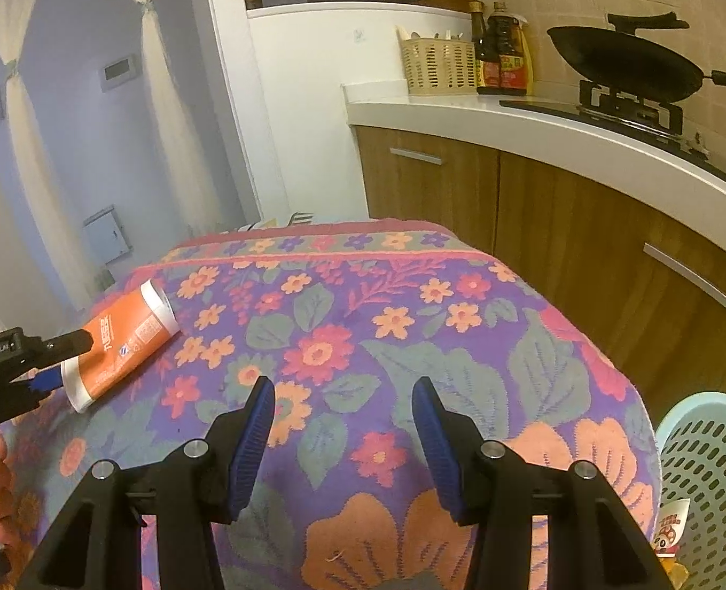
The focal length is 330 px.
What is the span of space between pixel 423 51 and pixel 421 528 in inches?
31.80

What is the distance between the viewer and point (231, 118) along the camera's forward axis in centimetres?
57.6

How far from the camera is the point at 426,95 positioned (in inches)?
25.45

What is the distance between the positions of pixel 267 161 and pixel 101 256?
1.81m

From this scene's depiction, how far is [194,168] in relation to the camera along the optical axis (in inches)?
32.96

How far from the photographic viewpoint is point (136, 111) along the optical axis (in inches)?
54.12

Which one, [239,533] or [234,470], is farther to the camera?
[239,533]

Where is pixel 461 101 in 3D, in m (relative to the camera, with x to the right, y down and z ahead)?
(0.181, -0.349, 0.503)

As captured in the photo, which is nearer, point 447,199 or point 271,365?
point 271,365

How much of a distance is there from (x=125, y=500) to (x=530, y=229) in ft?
1.57

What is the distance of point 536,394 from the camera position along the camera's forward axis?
0.16m

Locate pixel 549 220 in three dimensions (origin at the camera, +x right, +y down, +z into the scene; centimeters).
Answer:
(24.3, -9.8, 37.1)

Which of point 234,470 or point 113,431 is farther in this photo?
point 113,431

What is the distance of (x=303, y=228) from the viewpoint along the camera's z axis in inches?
14.96

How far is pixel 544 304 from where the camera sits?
0.22m

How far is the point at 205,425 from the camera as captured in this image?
0.586 ft

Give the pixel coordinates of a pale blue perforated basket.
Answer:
(721, 473)

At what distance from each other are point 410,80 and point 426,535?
82.7cm
